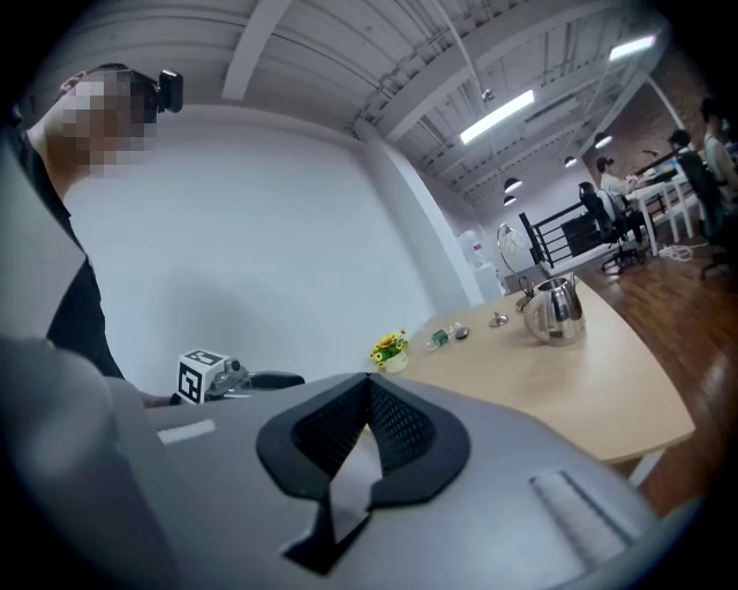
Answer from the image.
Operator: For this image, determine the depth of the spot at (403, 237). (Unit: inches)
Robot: Approximately 59.0 in
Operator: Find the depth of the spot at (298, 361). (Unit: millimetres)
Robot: Approximately 642 mm
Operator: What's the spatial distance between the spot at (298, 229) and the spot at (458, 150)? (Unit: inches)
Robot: Approximately 138.1 in
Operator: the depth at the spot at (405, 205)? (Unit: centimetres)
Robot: Approximately 150.0 cm
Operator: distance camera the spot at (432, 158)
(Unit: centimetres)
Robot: Approximately 278.9 cm
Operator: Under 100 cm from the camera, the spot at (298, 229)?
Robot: Yep
